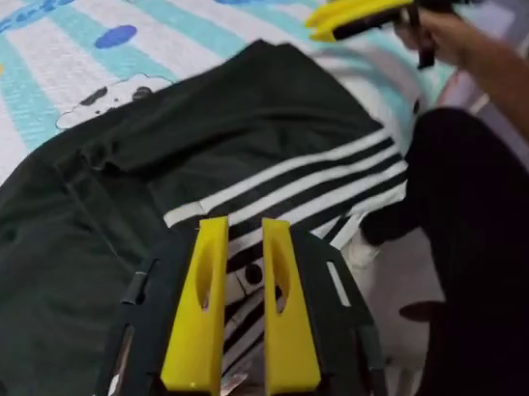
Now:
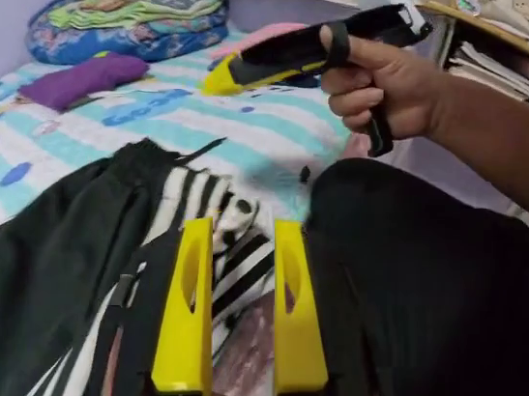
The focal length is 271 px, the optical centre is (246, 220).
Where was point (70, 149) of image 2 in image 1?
[181, 19]
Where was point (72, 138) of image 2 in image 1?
[180, 8]
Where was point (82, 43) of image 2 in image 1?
out of view
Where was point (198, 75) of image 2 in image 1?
out of view
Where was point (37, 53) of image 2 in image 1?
out of view
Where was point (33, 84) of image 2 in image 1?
out of view
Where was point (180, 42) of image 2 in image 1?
out of view
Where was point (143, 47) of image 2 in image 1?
out of view
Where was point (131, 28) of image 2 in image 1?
out of view
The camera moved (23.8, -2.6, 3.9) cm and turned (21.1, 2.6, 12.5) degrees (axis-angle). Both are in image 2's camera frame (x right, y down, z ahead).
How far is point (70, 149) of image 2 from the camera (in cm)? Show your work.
Same point in image 1: (181, 19)
Lens distortion: too large to triangulate
Depth ≈ 69.4 cm
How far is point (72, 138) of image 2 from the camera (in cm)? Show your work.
Same point in image 1: (180, 8)
Lens distortion: too large to triangulate
Depth ≈ 73.7 cm
